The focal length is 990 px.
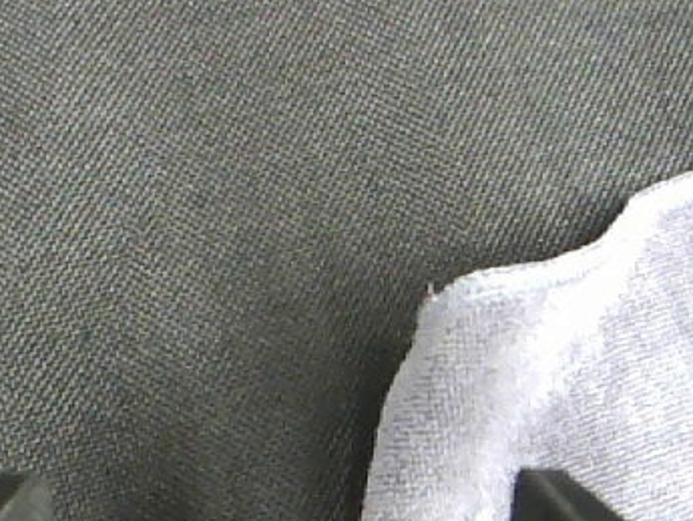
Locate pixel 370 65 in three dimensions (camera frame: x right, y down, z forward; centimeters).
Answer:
(0.6, -4.9, 25.0)

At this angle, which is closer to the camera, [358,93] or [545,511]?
[545,511]

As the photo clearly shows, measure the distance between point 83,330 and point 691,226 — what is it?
0.145m

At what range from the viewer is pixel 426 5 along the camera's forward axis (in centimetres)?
25.6

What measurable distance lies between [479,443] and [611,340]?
40 mm

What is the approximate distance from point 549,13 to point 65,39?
122 millimetres

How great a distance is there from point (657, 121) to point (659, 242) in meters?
0.032

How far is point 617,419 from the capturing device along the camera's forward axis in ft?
0.749

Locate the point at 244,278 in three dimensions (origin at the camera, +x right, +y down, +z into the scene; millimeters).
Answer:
(-24, 4, 231)

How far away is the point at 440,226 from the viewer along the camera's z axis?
23.9 centimetres

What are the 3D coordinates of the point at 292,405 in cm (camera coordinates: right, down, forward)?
(-1.2, 3.3, 22.3)

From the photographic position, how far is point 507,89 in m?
0.251

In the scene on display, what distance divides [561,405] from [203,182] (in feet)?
0.321

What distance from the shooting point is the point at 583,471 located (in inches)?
8.81

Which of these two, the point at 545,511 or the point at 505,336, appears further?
the point at 505,336

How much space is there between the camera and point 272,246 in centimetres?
23.4

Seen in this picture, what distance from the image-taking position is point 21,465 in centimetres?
21.4

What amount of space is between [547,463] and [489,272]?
0.145 feet

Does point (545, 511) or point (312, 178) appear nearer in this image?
point (545, 511)

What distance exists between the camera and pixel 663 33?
0.259 meters

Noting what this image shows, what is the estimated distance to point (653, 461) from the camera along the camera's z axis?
226 mm
